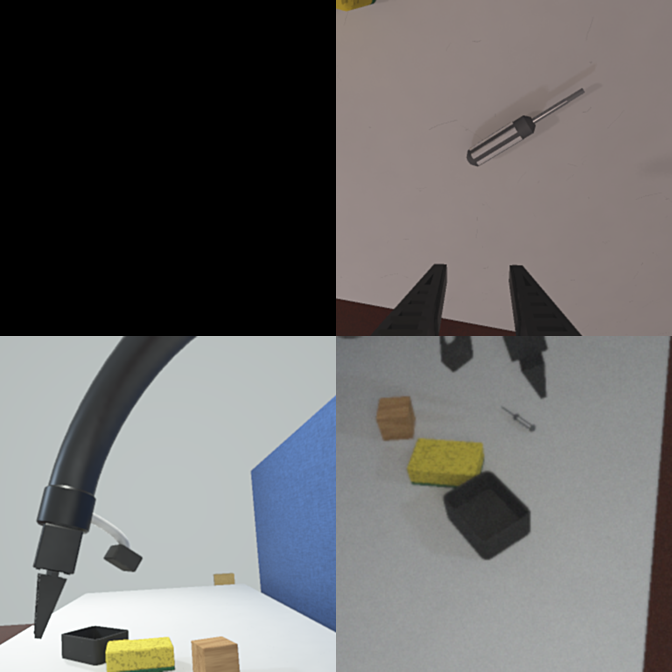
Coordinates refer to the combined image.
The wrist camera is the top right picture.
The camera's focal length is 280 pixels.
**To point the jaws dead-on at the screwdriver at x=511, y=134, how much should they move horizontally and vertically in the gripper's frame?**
Right 19 mm and up 48 mm.

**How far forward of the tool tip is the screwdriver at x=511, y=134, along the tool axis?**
58 mm.

